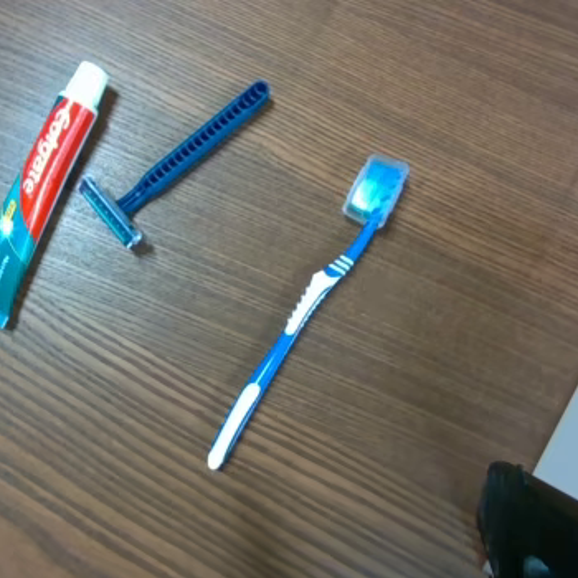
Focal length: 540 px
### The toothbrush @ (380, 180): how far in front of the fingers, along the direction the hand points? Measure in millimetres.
206

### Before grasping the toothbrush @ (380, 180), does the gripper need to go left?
no

